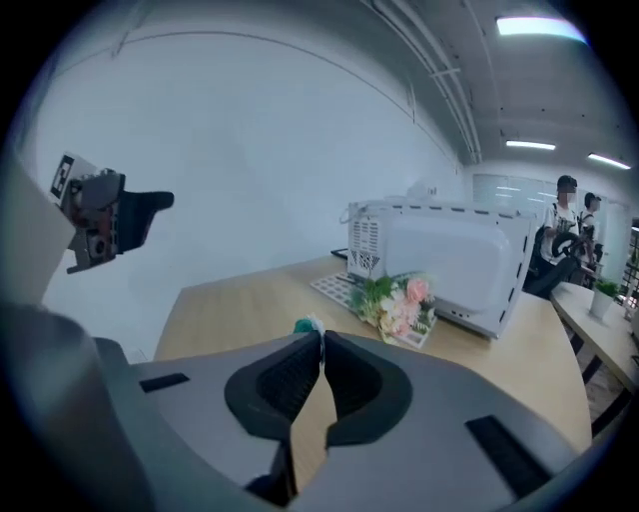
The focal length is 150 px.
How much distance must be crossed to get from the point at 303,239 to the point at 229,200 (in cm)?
44.5

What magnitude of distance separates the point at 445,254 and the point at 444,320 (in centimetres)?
16.8

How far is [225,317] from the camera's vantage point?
0.333m

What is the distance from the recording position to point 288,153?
0.703m

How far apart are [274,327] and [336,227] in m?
0.806

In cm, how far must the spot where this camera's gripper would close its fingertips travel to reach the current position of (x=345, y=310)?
27.7

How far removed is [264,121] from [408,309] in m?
0.965

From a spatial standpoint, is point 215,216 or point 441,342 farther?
point 215,216

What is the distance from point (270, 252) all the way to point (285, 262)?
0.108 metres

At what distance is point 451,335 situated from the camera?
24.1 cm

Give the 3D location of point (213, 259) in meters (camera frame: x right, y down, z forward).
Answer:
(-0.517, 0.011, 0.631)

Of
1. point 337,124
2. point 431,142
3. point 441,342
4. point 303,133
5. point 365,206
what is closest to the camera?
point 441,342

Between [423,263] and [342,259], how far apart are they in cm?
50.3

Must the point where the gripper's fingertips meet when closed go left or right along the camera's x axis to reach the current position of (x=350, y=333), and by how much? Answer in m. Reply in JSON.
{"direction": "right", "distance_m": 0.067}

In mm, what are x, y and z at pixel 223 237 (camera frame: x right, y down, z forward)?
(-464, -93, 636)

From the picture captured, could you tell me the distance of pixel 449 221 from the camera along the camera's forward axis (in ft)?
0.786

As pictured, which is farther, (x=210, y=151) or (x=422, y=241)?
(x=210, y=151)

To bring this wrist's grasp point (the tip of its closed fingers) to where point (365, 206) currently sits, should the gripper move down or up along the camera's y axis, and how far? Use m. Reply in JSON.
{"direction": "up", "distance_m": 0.196}

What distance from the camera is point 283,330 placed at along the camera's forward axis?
0.301 m

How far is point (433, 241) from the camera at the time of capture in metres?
0.261

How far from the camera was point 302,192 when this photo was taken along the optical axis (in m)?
0.806

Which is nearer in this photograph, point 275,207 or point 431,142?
point 275,207

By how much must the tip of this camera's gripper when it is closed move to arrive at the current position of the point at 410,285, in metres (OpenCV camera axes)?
(0.166, -0.003, 0.138)

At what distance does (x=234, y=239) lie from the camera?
668mm

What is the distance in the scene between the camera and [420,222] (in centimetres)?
28.6

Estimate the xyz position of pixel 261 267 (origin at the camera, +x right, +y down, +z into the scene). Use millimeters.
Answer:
(-325, 55, 777)

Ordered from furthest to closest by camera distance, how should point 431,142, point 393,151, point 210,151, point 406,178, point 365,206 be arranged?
point 431,142 → point 406,178 → point 393,151 → point 210,151 → point 365,206
